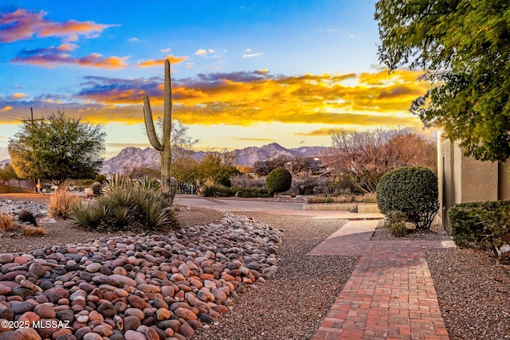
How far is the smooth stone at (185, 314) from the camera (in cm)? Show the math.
Edges: (175, 309), (197, 318)
Physical size: about 26.5 cm
Size in the image = sqrt((197 - 175)^2 + (318 - 309)^2) = 24 px
Focal length: about 430 px
Distance from the camera = focal length * physical size / size in the image = 430 * 26.5 / 24 = 474.8 cm
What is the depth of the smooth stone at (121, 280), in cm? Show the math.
Edges: (110, 275), (136, 286)
Physical size: about 34.9 cm
Size in the image = sqrt((136 - 110)^2 + (286 - 275)^2) = 28 px
Distance from the camera = focal length * physical size / size in the image = 430 * 34.9 / 28 = 536.0 cm
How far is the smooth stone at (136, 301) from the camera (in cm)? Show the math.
Edges: (127, 299), (146, 304)
Physical size: about 22.0 cm
Size in the image = sqrt((146 - 127)^2 + (304 - 299)^2) = 20 px
Distance from the camera = focal length * physical size / size in the image = 430 * 22.0 / 20 = 473.0 cm
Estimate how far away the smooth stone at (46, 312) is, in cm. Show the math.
Edges: (33, 311), (55, 311)
Physical size: about 21.1 cm
Size in the image = 55 - 33 = 22 px
Distance from the camera = focal length * physical size / size in the image = 430 * 21.1 / 22 = 412.4 cm
